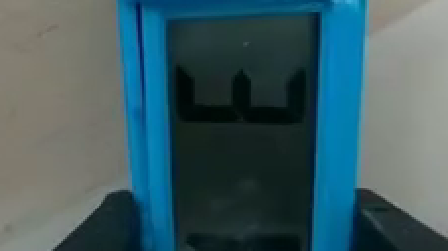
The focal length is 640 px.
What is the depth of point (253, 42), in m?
0.091
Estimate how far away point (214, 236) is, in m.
0.099
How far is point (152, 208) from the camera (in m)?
0.095
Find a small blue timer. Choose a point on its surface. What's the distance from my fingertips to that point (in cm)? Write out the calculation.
Where the fingertips would meet: at (244, 217), depth ≈ 11.0 cm
Small blue timer: at (239, 26), depth ≈ 9.1 cm
Forward = object depth - fingertip depth = 9.1 - 11.0 = -1.9 cm
Right of the fingertips ≈ -0.2 cm
Down from the fingertips ≈ -3.0 cm
Straight-line distance = √(forward² + right² + down²) = √((-1.9)² + (-0.2)² + (-3.0)²) = 3.6 cm
